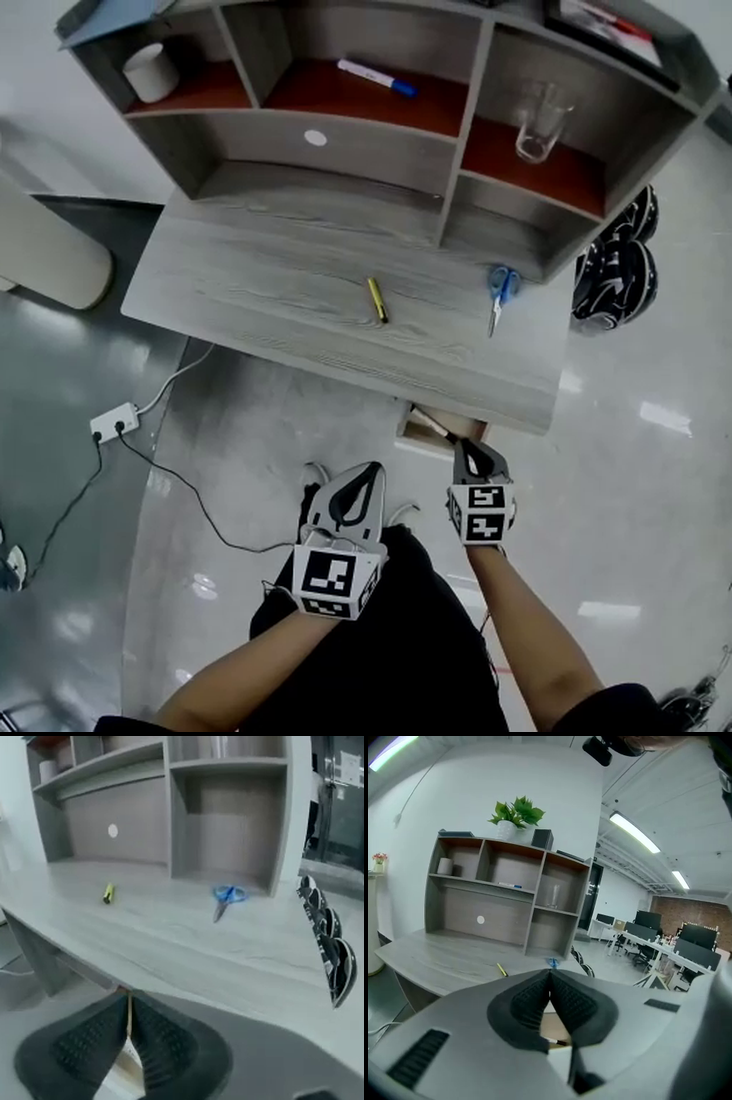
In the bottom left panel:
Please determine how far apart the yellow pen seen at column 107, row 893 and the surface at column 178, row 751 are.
15.7 in or so.
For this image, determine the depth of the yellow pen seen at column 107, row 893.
The camera is 13.8 in from the yellow pen seen at column 107, row 893.
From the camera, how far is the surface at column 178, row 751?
I'd estimate 13.3 in.
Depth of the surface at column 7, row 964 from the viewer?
That's 23.4 in.
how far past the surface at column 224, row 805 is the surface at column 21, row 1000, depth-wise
That's about 9.8 in.
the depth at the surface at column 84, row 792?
20.5 in from the camera.
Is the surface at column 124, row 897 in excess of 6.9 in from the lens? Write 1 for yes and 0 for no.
1
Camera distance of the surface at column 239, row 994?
Depth: 7.4 in.
